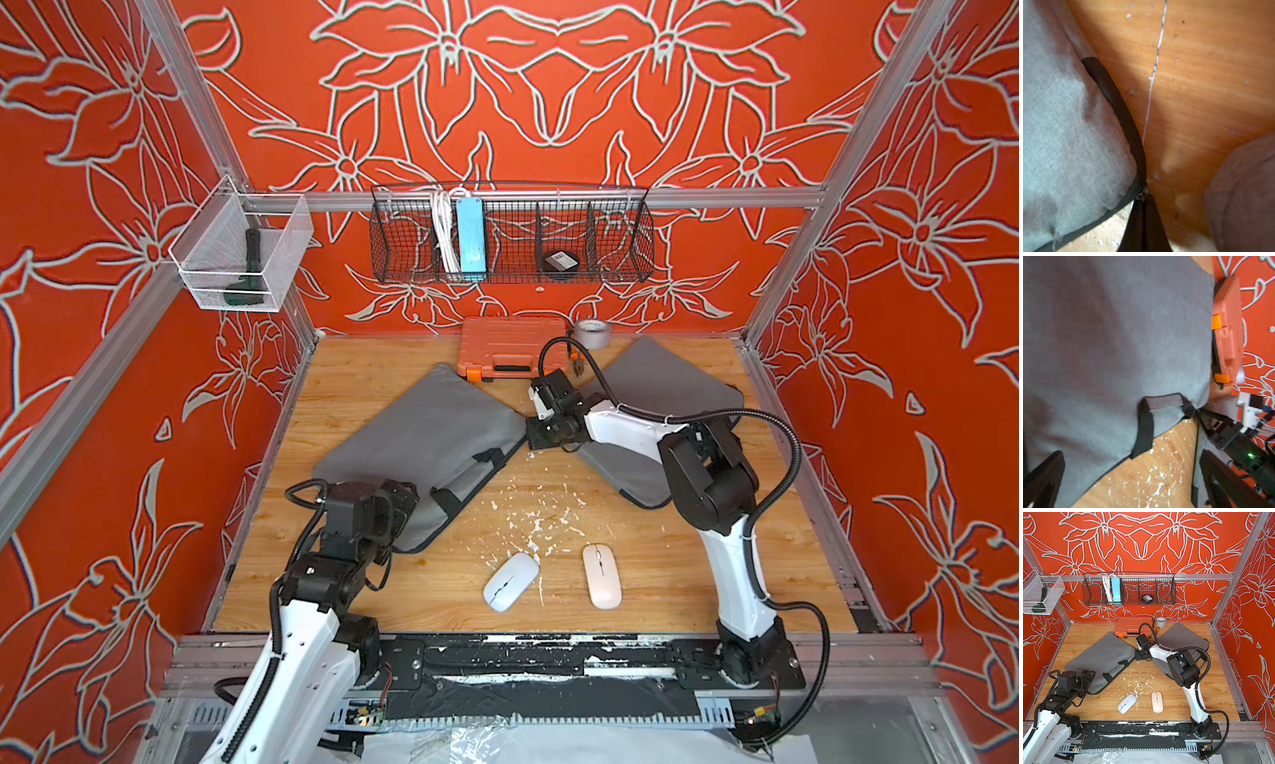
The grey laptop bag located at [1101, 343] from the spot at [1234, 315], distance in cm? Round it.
Around 41 centimetres.
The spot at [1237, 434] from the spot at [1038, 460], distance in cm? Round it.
Around 35 centimetres.
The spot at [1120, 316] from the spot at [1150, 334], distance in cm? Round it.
Around 5 centimetres.
